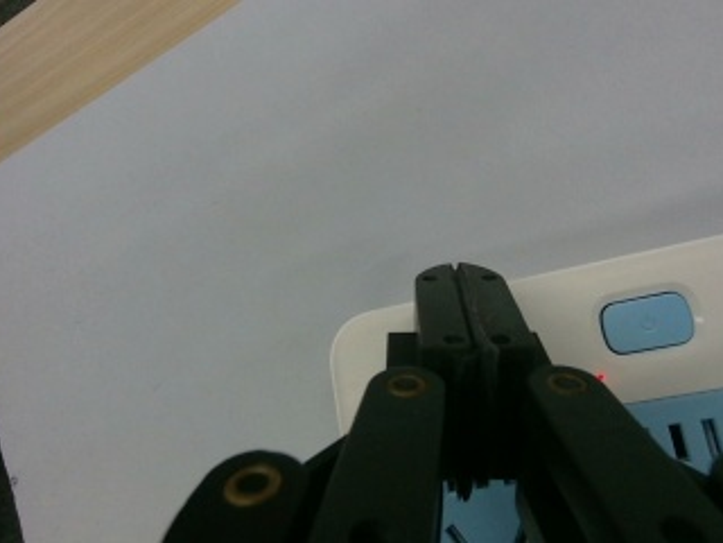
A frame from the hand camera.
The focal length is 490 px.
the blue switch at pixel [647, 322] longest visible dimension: 2 cm
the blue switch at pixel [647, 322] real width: 1 cm
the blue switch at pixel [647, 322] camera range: 10 cm
